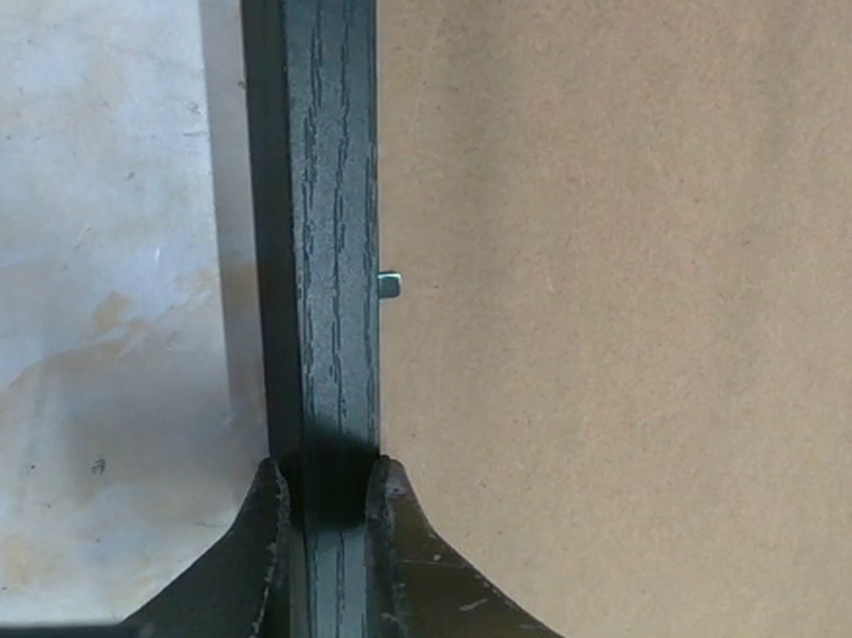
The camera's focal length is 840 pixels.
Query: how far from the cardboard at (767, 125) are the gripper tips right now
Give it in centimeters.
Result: 12.3 centimeters
